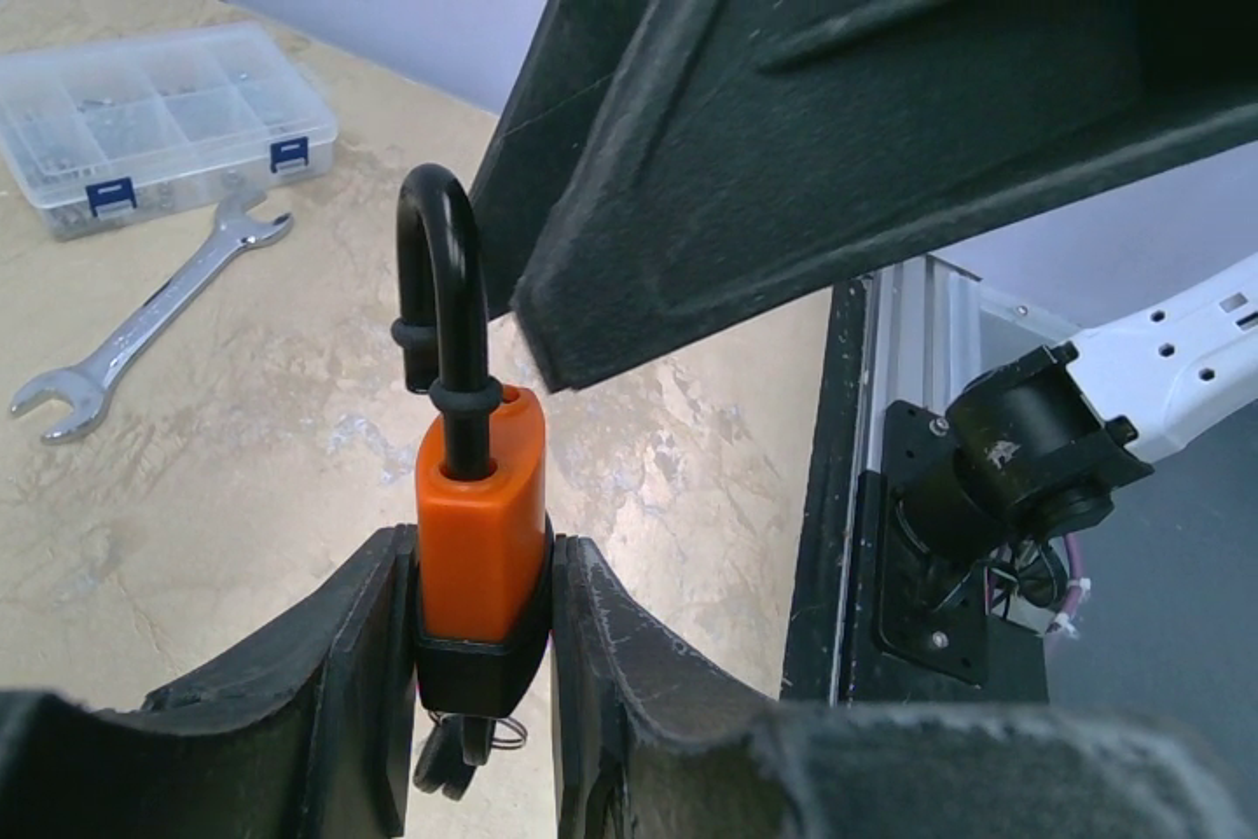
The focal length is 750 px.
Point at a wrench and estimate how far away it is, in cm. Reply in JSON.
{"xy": [82, 383], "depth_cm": 41.1}
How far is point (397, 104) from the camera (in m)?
0.629
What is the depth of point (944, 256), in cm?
67.3
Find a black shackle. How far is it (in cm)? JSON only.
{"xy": [442, 292], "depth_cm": 9.6}
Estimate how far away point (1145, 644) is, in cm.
48.6
